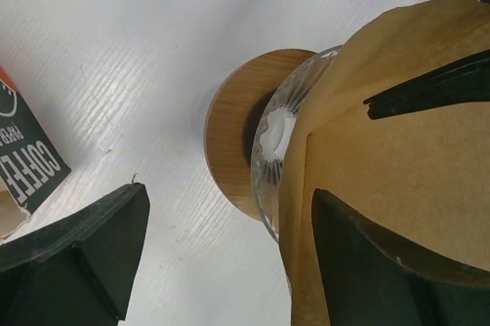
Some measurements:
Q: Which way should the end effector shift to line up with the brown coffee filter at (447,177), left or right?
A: Right.
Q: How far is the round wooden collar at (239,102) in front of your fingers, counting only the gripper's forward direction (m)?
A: About 0.068 metres.
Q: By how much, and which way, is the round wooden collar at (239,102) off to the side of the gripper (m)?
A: 0.003 metres to the right.
